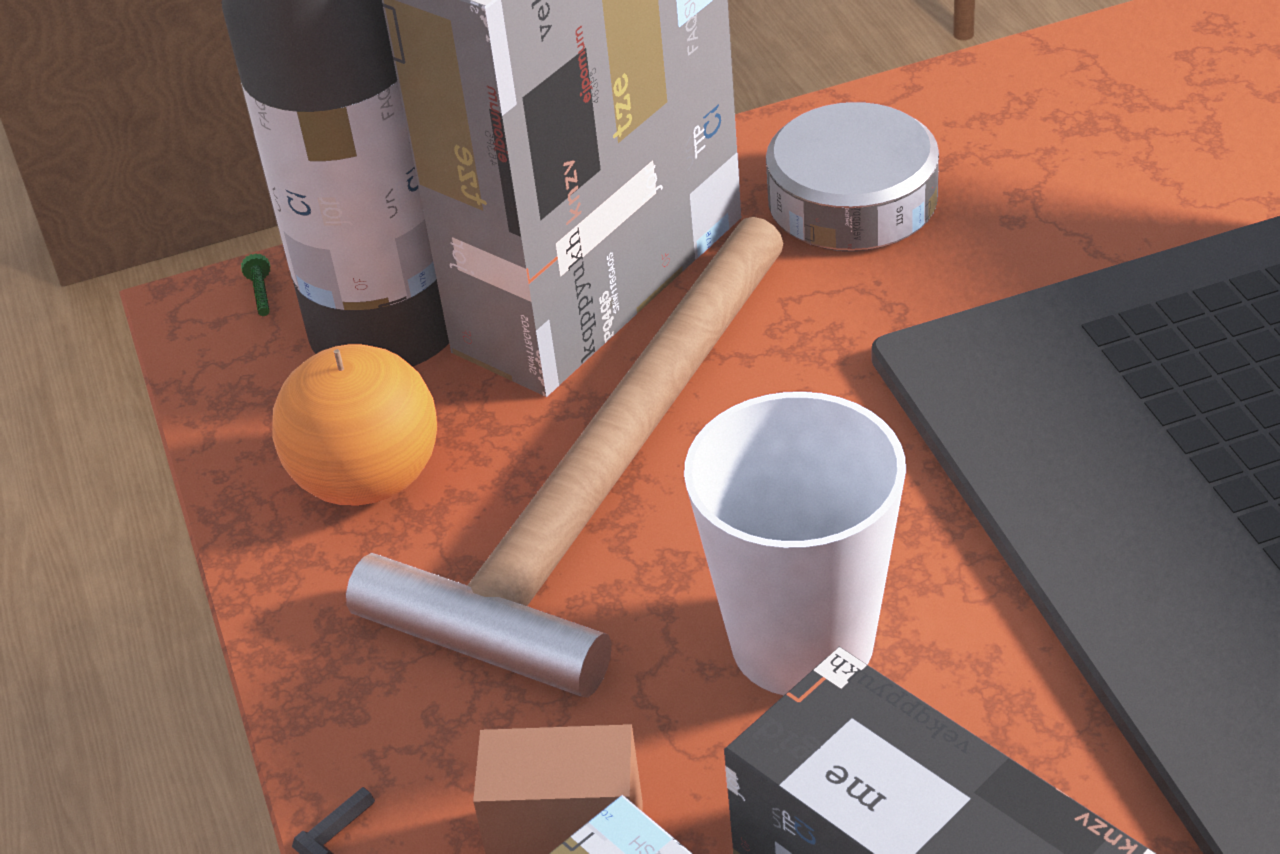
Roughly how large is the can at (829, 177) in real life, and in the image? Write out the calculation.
True size ≈ 8.3 cm
Opposite edges: (767, 177), (937, 177)
Size in the image = 937 - 767 = 170 px
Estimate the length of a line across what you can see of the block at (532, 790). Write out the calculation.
True size ≈ 5.9 cm
Opposite edges: (474, 793), (640, 787)
Size in the image = √((640 - 474)² + (793 - 787)²) = 166 px
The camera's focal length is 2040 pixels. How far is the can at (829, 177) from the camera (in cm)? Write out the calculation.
Distance = focal length × true size / size in the image = 2040 × 8.3 / 170 = 99.6 cm
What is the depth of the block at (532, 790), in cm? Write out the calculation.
Distance = focal length × true size / size in the image = 2040 × 5.9 / 166 = 72.5 cm
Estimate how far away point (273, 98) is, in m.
0.865
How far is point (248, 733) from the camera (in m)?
0.816
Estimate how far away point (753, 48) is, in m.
2.815
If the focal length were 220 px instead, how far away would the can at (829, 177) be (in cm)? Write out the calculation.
Distance = focal length × true size / size in the image = 220 × 8.3 / 170 = 10.7 cm
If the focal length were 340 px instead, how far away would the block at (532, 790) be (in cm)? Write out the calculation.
Distance = focal length × true size / size in the image = 340 × 5.9 / 166 = 12.1 cm
